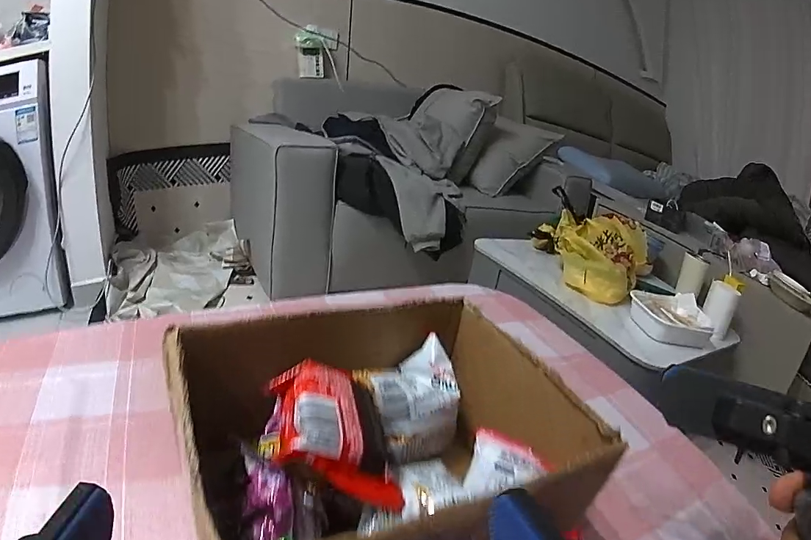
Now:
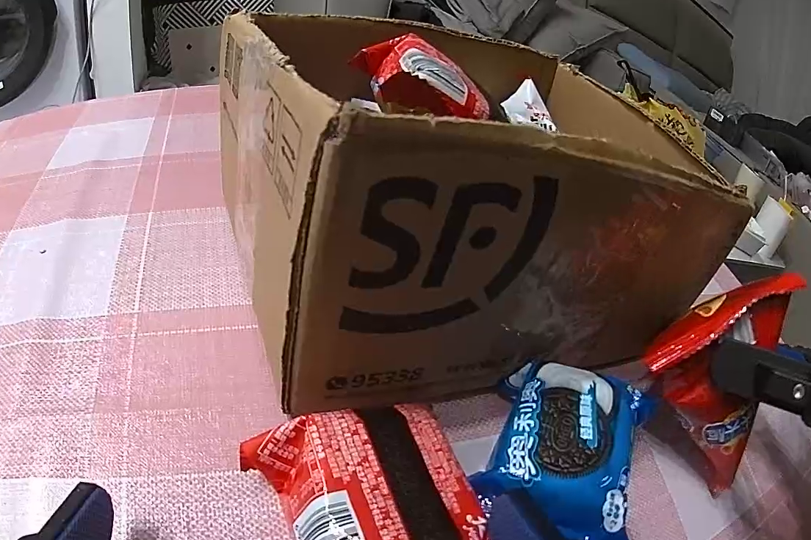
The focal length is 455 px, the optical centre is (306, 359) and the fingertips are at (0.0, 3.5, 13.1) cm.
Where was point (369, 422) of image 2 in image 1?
out of view
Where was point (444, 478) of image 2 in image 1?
out of view
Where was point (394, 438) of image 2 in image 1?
out of view
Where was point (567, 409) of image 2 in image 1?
out of view
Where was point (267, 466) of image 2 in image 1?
out of view
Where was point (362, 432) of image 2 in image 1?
out of view
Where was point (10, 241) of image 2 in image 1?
[13, 502]
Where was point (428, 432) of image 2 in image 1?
out of view
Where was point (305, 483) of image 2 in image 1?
out of view
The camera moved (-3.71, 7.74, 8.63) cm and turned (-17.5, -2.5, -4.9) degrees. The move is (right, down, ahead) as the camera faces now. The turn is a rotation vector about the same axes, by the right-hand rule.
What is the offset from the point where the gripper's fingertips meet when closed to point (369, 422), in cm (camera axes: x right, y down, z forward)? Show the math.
Same point in image 1: out of view, so can't triangulate
Depth ≈ 15.1 cm
Right of the camera = (x − centre x) × depth / focal length = (369 − 306) × 15.1 / 455 = 2.1 cm
Down from the camera = (y − centre y) × depth / focal length = (422 − 359) × 15.1 / 455 = 2.1 cm
Offset = (right, down, depth) − fingertips = (2.1, 2.1, 15.1) − (0.0, 3.5, 13.1) = (2.1, -1.4, 2.0) cm
Between the fingers? no
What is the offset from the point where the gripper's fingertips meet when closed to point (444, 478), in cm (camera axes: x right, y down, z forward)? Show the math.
Same point in image 1: out of view, so can't triangulate
Depth ≈ 13.8 cm
Right of the camera ≈ 4.4 cm
Down from the camera ≈ 3.8 cm
Offset = (right, down, depth) − fingertips = (4.4, 3.8, 13.8) − (0.0, 3.5, 13.1) = (4.4, 0.3, 0.7) cm
Between the fingers? maybe
